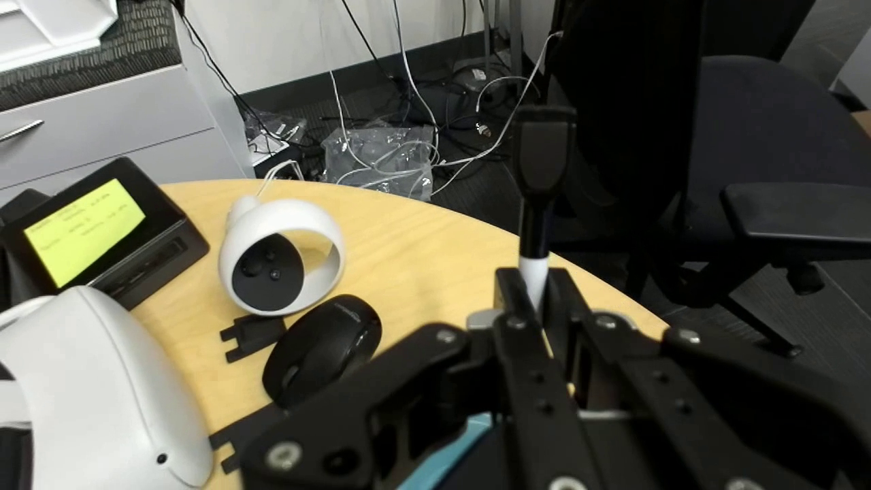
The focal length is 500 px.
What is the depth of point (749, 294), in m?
1.179
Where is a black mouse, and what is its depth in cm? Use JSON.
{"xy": [322, 346], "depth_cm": 35.3}
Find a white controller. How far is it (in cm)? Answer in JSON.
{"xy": [267, 272], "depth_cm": 39.4}
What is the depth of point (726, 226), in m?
0.744
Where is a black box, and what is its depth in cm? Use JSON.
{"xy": [164, 251], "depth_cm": 40.4}
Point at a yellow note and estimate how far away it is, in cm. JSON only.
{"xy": [86, 232], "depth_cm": 39.8}
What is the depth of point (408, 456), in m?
0.109
